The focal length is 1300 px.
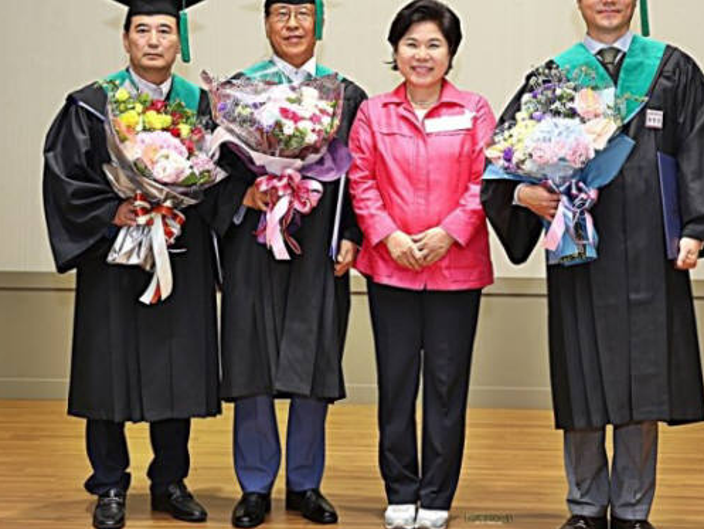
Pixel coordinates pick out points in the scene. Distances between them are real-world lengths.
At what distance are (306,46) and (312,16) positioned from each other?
98 mm

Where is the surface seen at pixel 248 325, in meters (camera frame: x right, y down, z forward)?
(-0.31, 0.19, 3.98)

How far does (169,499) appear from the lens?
4.11 meters

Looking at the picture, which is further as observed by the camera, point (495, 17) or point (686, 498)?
point (495, 17)

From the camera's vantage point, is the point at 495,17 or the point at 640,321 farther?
the point at 495,17

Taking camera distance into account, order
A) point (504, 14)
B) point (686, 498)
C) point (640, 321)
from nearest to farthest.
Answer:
1. point (640, 321)
2. point (686, 498)
3. point (504, 14)

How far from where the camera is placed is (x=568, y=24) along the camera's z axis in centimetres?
593

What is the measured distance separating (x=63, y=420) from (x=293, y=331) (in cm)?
207

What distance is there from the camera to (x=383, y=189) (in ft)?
12.7

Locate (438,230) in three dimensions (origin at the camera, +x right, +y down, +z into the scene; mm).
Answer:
(251, -99, 3778)

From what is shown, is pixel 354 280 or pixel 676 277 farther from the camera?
pixel 354 280

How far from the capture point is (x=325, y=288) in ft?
13.1

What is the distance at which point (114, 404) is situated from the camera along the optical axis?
12.9 feet

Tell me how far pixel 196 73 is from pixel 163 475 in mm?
2477

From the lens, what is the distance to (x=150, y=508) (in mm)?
4194

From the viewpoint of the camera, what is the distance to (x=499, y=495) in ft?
14.5

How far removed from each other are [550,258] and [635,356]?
368 millimetres

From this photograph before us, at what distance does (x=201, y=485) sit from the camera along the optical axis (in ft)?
14.8

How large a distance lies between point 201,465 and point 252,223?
125 centimetres

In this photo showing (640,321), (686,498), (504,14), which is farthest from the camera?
(504,14)

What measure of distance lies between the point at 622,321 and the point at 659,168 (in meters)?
0.45

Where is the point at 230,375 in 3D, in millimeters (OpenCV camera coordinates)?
(-371, 336, 3984)

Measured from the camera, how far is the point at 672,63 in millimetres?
3740
